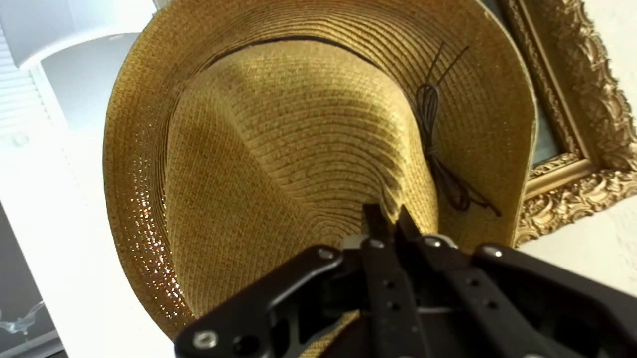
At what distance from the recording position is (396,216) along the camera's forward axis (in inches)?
5.91

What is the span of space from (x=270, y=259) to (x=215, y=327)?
0.091m

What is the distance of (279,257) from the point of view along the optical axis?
0.177 metres

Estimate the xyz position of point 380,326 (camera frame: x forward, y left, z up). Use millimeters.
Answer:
(79, -13, -32)

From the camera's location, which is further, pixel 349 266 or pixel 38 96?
pixel 38 96

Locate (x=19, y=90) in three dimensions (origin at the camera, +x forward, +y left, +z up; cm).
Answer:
(161.6, 133.4, 40.1)

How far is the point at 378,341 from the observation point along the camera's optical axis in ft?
0.244

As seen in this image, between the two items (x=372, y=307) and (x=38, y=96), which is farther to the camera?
(x=38, y=96)

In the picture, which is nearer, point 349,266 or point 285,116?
point 349,266

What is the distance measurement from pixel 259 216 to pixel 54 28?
1428mm

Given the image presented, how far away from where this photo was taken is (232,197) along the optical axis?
0.606ft

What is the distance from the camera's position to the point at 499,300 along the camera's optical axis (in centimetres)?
9.0

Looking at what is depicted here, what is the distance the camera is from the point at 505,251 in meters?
0.119

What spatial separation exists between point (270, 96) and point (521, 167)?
0.413 ft

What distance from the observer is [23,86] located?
63.74 inches

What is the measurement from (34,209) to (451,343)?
1.996 metres

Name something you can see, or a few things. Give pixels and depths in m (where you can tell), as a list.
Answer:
- tan straw hat [298, 139]: 0.162 m
- dark knotted cord [429, 145]

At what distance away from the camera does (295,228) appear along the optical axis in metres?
0.172
